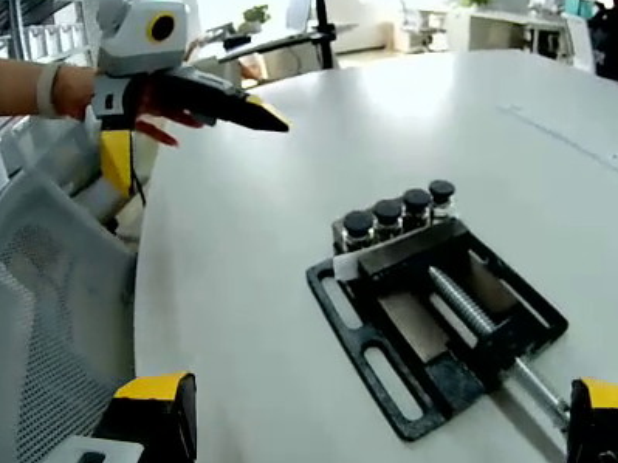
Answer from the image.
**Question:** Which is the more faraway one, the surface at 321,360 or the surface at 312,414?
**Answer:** surface at 321,360

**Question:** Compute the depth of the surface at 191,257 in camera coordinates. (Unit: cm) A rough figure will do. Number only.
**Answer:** 30

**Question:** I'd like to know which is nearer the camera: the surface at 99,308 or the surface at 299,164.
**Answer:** surface at 99,308

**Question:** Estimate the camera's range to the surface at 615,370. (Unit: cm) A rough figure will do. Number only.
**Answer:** 13

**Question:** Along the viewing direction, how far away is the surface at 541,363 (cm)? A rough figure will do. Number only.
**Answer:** 16

